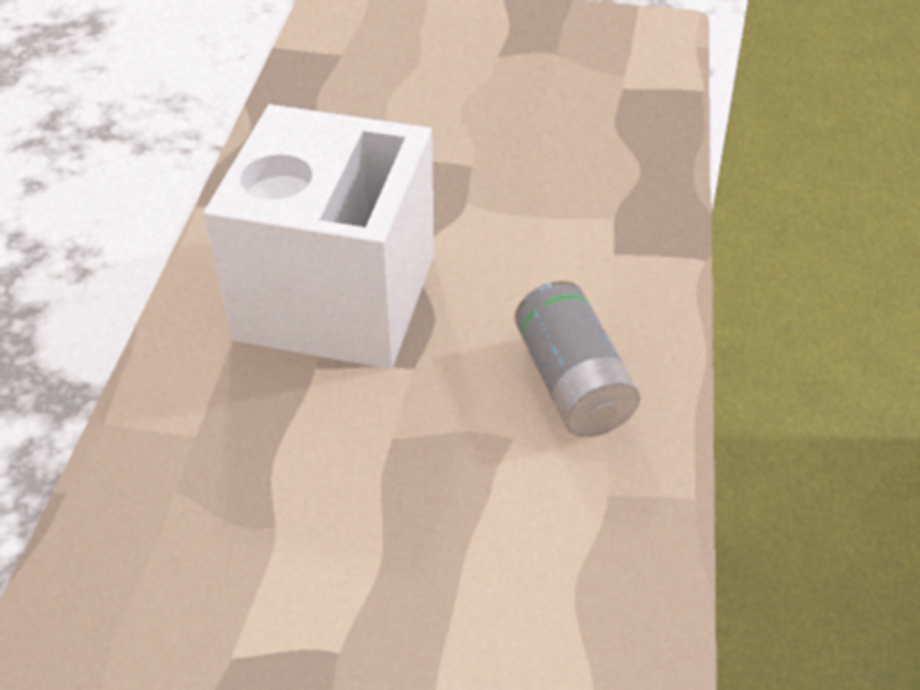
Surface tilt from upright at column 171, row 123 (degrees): 90°
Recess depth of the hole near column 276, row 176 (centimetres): 1.2 centimetres
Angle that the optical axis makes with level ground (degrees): 48°
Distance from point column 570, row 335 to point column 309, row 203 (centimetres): 11.8 centimetres
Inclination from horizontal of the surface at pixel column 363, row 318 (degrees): 90°
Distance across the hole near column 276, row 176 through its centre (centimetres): 3.0 centimetres
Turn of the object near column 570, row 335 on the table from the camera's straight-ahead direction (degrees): 18°
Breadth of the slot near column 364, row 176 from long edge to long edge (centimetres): 2.0 centimetres
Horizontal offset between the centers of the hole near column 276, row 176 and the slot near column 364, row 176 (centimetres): 3.6 centimetres
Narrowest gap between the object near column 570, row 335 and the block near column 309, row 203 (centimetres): 4.8 centimetres
